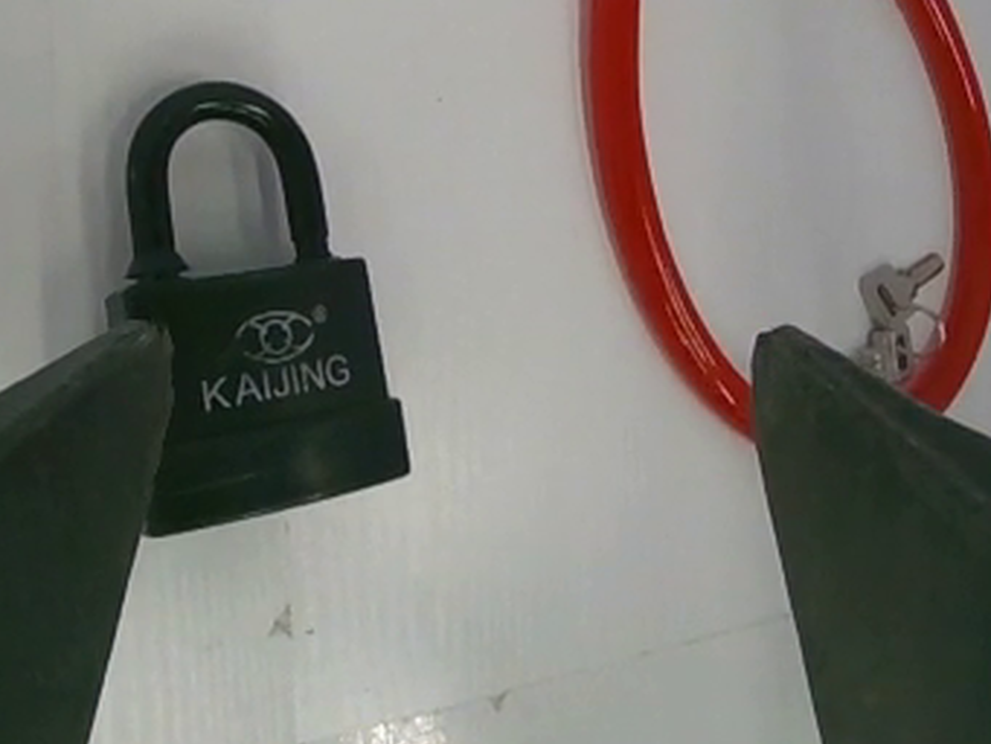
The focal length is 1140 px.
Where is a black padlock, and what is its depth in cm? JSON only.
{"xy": [286, 414], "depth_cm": 22.2}
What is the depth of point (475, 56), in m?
0.29
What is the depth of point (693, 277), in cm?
31.9
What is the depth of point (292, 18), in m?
0.26
